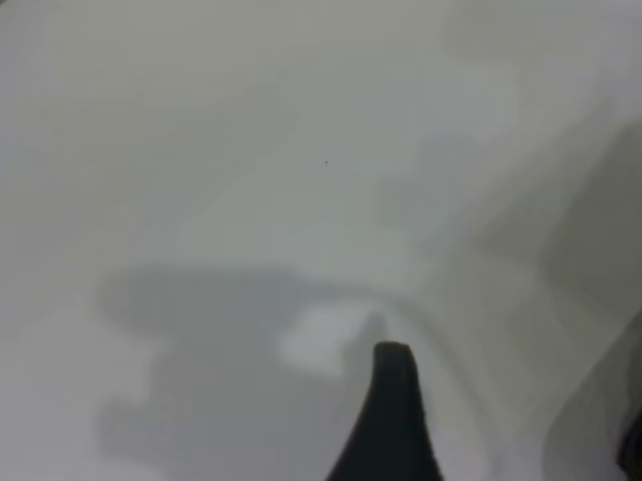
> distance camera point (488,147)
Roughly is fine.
~33 cm.
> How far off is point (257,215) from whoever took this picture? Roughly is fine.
~31 cm.
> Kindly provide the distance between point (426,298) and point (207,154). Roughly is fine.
~13 cm.
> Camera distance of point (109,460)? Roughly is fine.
~29 cm.
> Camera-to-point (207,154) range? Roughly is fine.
~31 cm.
